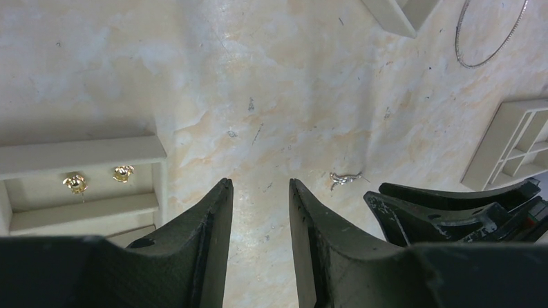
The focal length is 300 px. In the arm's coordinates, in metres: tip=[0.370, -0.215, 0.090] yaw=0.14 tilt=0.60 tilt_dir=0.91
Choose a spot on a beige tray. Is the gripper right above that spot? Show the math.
Beige tray: at (66, 150)
Spot straight below the gripper: (211, 130)
Error right in the picture ≈ -0.087 m
Error up in the picture ≈ 0.009 m (measured parallel to the ground, though from here the point appears below the landing spot)
Picture right, in the arm's axes = (cos(yaw), sin(yaw)) = (cos(0.14), sin(0.14)) = (0.990, 0.140)
Picture up, in the arm's axes = (-sin(yaw), cos(yaw)) = (-0.140, 0.990)
Move = error right × picture right + error up × picture up = -0.087 × (0.990, 0.140) + 0.009 × (-0.140, 0.990) = (-0.087, -0.003) m
Goal = tip + move = (0.370, -0.215) + (-0.087, -0.003) = (0.283, -0.218) m
Length of the move = √((-0.087)² + (-0.003)²) = 0.087 m
Lined up (within 0.02 m)? 0.087 ≥ 0.02, so no
